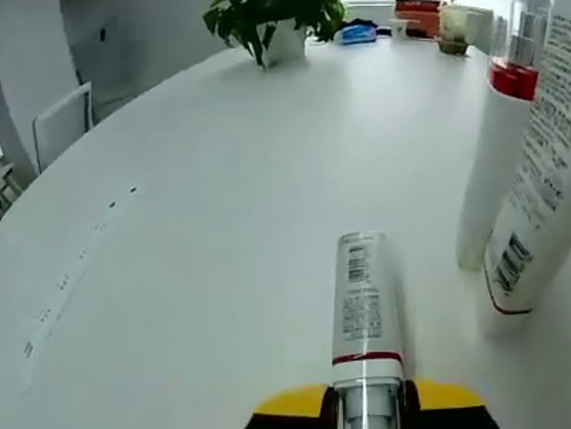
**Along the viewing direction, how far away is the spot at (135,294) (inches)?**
around 8.7 inches

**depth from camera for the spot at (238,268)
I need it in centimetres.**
around 21.7 centimetres

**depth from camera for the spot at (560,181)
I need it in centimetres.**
around 6.7 centimetres

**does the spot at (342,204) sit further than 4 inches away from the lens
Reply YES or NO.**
YES

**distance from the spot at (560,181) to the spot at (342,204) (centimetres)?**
around 18.6 centimetres

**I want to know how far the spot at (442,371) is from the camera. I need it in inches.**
around 5.0 inches

